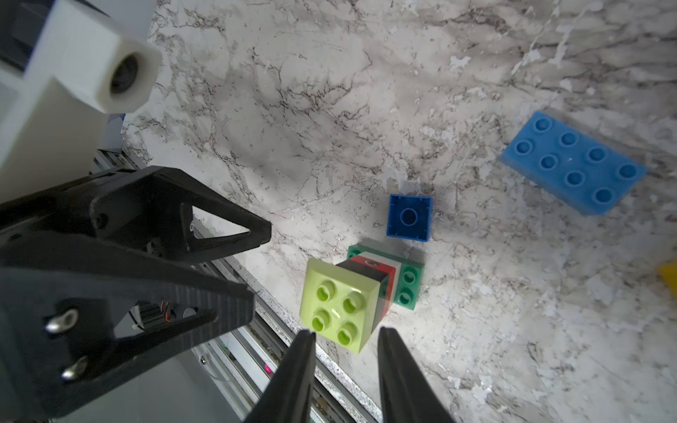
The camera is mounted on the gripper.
In gripper coordinates, how is the long blue brick located at (573, 163) offset from the fingertips?
=> 14.2cm right, 4.7cm up, 8.1cm forward
Please report the left/right offset of the upturned blue square located at (410, 218) from the gripper.
=> 5.4cm right
How far forward is the upturned blue square located at (410, 218), measured from the fingertips along where the gripper points?
=> 10.2cm
What is the fingertip distance to the lime brick located at (341, 304)?
=> 3.0cm
